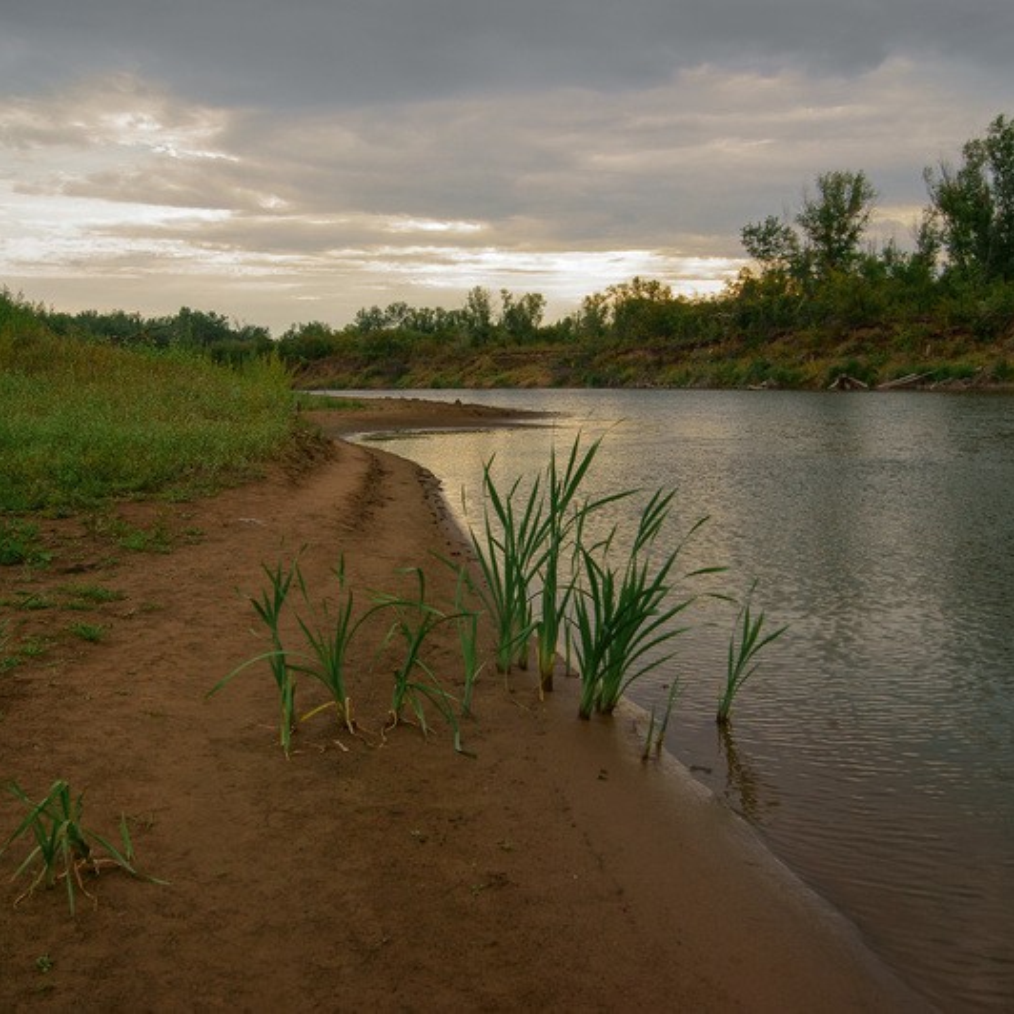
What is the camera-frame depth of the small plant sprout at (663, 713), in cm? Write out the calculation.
Edges: (676, 675), (651, 759)
True size parallel to the image plane ≈ 37.9 cm
Apparent size = sqrt((676 - 651)^2 + (759 - 675)^2) = 88 px
Focal length ≈ 980 px
Depth = focal length * true size / apparent size = 980 * 37.9 / 88 = 422.1 cm
